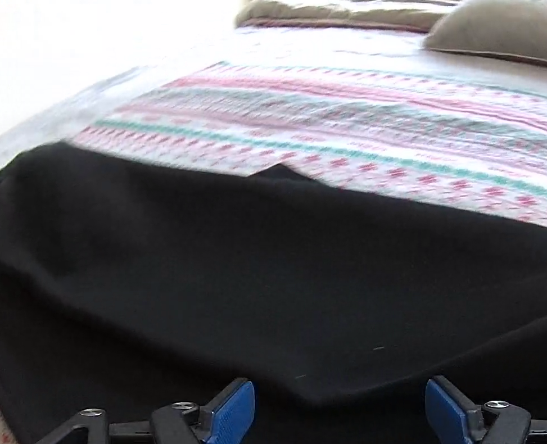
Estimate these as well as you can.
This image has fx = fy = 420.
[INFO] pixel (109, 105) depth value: 27.6 in
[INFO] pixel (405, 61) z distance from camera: 26.6 in
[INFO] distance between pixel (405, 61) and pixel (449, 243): 21.8 in
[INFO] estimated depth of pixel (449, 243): 8.8 in
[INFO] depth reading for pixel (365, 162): 14.5 in
